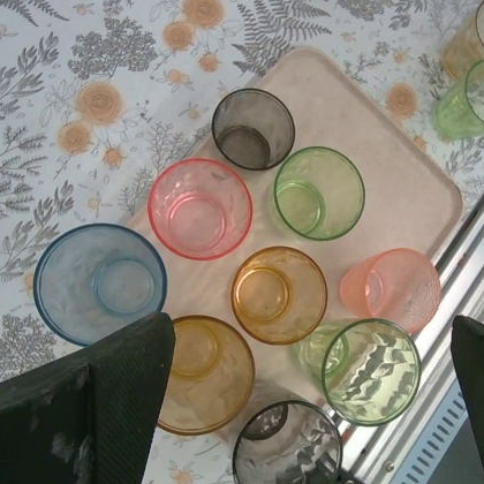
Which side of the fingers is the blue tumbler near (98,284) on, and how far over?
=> 199 mm to the left
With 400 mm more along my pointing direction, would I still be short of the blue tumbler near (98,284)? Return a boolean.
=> false
